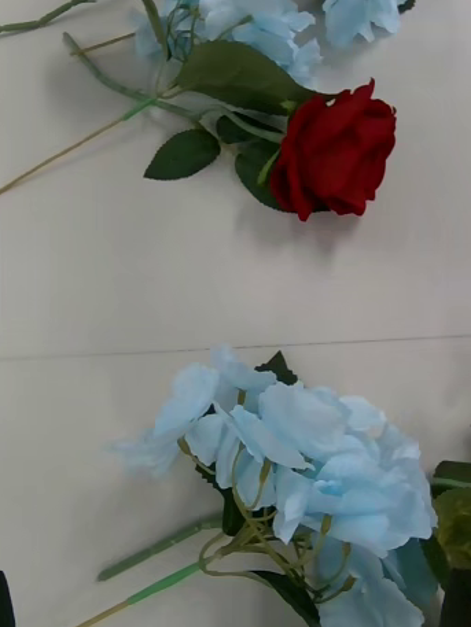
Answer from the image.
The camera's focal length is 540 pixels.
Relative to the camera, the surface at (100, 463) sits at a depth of 318 mm.
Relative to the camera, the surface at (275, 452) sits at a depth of 209 mm.
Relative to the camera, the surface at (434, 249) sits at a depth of 362 mm.
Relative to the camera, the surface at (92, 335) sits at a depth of 349 mm.
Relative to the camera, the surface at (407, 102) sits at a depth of 411 mm.
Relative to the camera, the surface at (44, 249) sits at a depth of 376 mm.
